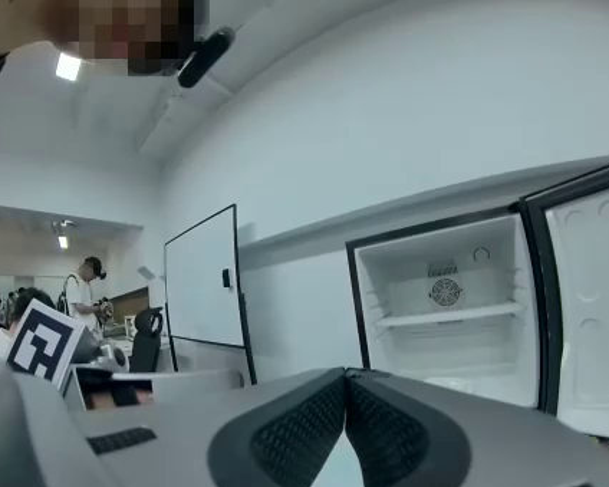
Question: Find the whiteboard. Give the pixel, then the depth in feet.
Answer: (203,293), 5.2 ft

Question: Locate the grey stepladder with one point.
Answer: I don't see the grey stepladder anywhere in the frame.

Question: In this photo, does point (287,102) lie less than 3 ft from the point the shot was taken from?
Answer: No.

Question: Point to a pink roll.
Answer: This photo doesn't show any pink roll.

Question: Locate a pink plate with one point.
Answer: No pink plate in view, so I can't say.

